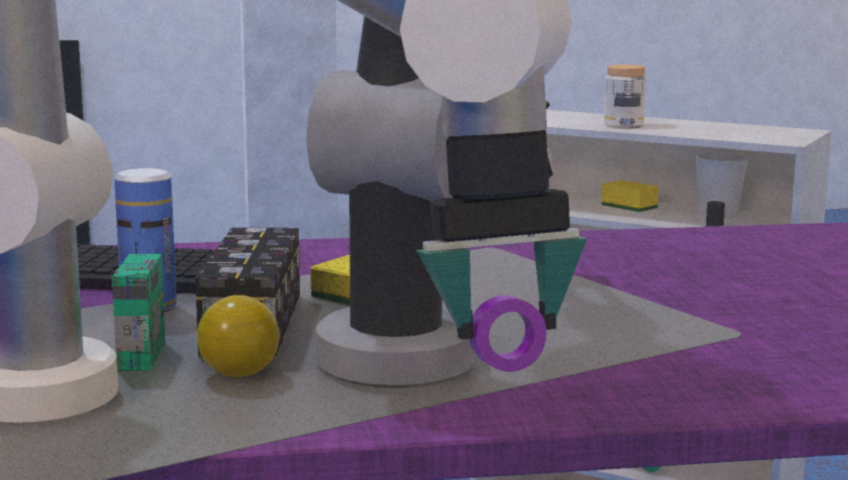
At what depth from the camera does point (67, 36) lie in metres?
4.295

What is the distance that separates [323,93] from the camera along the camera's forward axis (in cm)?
100.1

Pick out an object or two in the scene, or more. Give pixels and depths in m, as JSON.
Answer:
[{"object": "ball", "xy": [238, 336], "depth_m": 0.994}, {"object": "box", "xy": [138, 312], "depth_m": 1.031}]

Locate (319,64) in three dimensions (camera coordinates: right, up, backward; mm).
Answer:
(-276, 463, -3316)

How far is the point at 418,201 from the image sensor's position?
1.001 m

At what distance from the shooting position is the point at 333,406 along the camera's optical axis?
966mm

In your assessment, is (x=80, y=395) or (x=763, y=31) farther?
(x=763, y=31)

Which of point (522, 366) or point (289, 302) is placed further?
point (289, 302)

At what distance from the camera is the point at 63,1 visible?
426.6 cm

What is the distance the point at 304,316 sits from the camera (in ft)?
3.931

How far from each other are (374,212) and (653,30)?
4082 millimetres

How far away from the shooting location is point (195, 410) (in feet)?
3.136

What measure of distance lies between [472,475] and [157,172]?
0.467 m

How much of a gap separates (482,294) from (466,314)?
445mm

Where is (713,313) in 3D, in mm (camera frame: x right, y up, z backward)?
(281, -71, -1218)

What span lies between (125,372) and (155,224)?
0.188 metres

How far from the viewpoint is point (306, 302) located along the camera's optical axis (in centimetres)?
124.5

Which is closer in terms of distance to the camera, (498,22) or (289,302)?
(498,22)
